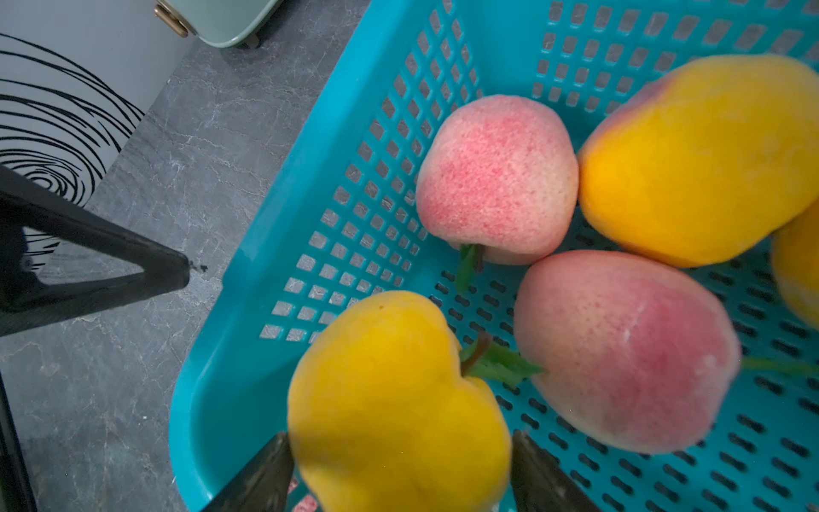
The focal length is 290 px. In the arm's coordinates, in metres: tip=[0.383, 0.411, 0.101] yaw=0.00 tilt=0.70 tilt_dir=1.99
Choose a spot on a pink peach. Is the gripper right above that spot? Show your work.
Pink peach: pixel (629, 335)
Spot straight below the gripper: (449, 367)
Error right in the image ≈ 0.071 m
Error up in the image ≈ 0.026 m
Image right, in the arm's axes = (cos(yaw), sin(yaw)) = (cos(0.00), sin(0.00)) = (1.000, 0.000)
Image up, in the arm's axes = (-sin(yaw), cos(yaw)) = (0.000, 1.000)
Move = error right * image right + error up * image up = 0.071 * (1.000, 0.000) + 0.026 * (0.000, 1.000) = (0.071, 0.026) m
New position = tip + move = (0.383, 0.411) + (0.071, 0.026) = (0.454, 0.437) m
Distance to move = sqrt(0.071^2 + 0.026^2) = 0.076 m
Lined up (within 0.02 m)? 0.076 >= 0.02, so no
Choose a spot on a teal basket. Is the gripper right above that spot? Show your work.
Teal basket: pixel (337, 242)
Spot straight below the gripper: (449, 367)
Error right in the image ≈ -0.040 m
Error up in the image ≈ 0.062 m
Image right, in the arm's axes = (cos(yaw), sin(yaw)) = (cos(0.00), sin(0.00)) = (1.000, 0.000)
Image up, in the arm's axes = (-sin(yaw), cos(yaw)) = (0.000, 1.000)
Move = error right * image right + error up * image up = -0.040 * (1.000, 0.000) + 0.062 * (0.000, 1.000) = (-0.040, 0.062) m
New position = tip + move = (0.383, 0.411) + (-0.040, 0.062) = (0.343, 0.473) m
Distance to move = sqrt((-0.040)^2 + 0.062^2) = 0.074 m
Lined up (within 0.02 m)? 0.074 >= 0.02, so no
